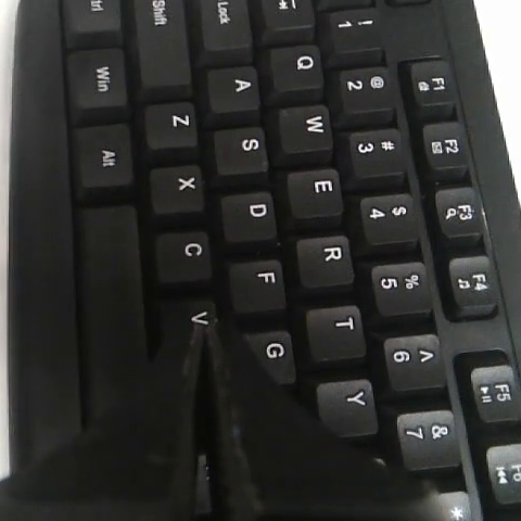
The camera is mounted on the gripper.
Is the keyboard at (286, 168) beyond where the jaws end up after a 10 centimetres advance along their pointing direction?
no

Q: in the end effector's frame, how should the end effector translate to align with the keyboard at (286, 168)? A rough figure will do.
Slide 2 centimetres to the right and 4 centimetres up.

